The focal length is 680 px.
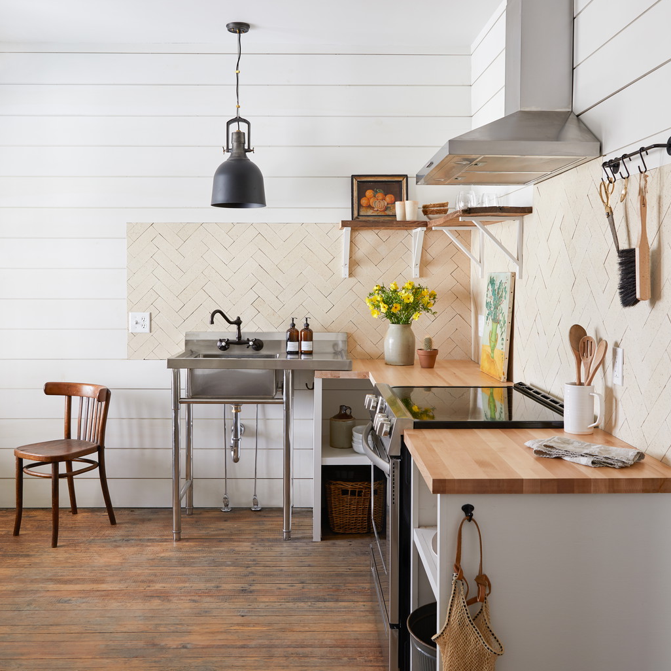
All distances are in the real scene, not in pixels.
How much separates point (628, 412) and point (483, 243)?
1748 millimetres

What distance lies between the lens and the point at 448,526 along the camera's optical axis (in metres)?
1.54

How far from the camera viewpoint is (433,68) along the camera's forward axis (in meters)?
3.69

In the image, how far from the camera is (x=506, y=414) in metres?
2.20

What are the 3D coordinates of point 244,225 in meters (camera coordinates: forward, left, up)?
(3.72, 0.50, 0.61)

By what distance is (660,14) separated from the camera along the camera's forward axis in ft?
5.52

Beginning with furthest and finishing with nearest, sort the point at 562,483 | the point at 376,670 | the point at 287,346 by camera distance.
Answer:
the point at 287,346, the point at 376,670, the point at 562,483

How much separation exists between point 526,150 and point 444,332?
5.92 feet

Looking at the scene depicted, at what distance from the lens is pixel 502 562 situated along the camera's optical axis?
1.55m

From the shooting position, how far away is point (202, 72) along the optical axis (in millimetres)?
3662

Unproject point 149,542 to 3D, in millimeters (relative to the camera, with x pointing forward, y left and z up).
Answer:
(3314, 911, -1013)

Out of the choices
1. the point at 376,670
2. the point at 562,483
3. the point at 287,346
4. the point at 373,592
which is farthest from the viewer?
the point at 287,346

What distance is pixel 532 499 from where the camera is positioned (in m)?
1.55

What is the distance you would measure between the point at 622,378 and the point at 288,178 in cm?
232

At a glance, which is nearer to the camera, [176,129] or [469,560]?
[469,560]

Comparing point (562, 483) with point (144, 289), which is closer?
point (562, 483)

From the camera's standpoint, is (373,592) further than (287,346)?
No

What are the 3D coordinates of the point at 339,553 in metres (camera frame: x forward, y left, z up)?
(3.19, -0.02, -1.03)

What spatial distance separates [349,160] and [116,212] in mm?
1307

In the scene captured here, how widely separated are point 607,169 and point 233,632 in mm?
2032

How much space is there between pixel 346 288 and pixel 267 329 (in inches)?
19.6

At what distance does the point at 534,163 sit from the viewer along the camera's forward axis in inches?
86.2

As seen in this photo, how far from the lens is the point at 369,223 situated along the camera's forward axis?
137 inches
